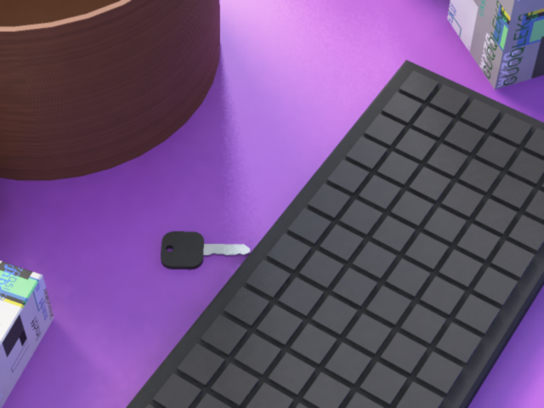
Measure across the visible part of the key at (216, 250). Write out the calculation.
Real size ≈ 4.5 cm
Edges: (161, 250), (249, 250)
Apparent size = 249 − 161 = 88 px
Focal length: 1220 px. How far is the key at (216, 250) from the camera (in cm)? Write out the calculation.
Distance = focal length × real size ÷ apparent size = 1220 × 4.5 ÷ 88 = 62.4 cm
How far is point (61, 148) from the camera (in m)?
0.632
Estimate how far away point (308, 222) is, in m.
0.616
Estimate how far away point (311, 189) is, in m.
0.632
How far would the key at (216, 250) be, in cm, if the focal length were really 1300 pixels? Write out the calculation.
Distance = focal length × real size ÷ apparent size = 1300 × 4.5 ÷ 88 = 66.5 cm
